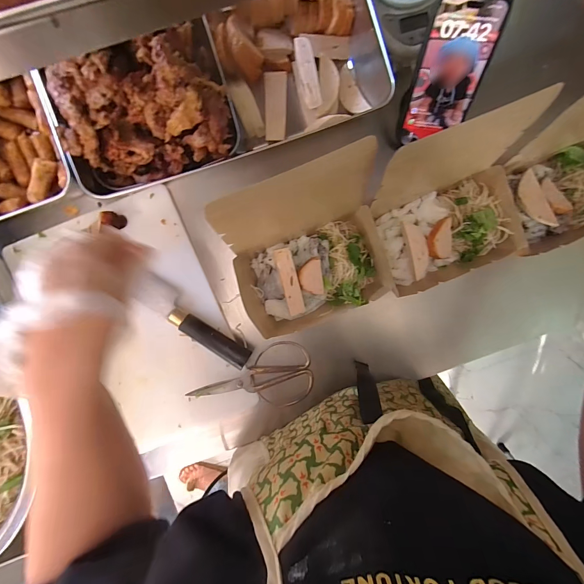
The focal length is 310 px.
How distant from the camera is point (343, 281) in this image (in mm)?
435

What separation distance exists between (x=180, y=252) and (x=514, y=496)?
17.42 inches

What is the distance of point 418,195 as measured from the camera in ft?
1.401

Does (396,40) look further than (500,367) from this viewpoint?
No

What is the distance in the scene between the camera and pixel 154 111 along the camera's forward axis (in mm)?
339

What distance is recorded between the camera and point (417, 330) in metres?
0.685

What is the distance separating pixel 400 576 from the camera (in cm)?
17.2

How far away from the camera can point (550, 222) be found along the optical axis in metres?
0.415

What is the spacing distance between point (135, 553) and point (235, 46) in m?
0.518

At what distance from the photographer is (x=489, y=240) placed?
42.4 centimetres

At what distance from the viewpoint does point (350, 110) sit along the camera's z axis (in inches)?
16.97

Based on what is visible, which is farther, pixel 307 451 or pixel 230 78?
pixel 230 78

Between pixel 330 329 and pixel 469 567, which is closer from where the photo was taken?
pixel 469 567

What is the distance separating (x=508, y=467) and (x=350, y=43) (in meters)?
0.528

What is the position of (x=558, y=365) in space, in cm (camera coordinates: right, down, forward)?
(107.5, 29.4, 122.8)

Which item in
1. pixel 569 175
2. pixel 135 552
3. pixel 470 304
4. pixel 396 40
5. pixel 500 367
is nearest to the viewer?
pixel 135 552

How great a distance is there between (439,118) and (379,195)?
127 mm

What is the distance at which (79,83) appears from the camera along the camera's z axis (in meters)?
0.320

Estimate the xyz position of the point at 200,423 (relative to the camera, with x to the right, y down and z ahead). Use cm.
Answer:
(-14.0, 20.1, 48.3)

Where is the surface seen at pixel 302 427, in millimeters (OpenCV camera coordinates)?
(14, 173, 401)

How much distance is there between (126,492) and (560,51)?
76.6 cm

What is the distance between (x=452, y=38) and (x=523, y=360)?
4.458ft

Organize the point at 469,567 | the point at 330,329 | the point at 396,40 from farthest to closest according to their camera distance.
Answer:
the point at 330,329 → the point at 396,40 → the point at 469,567
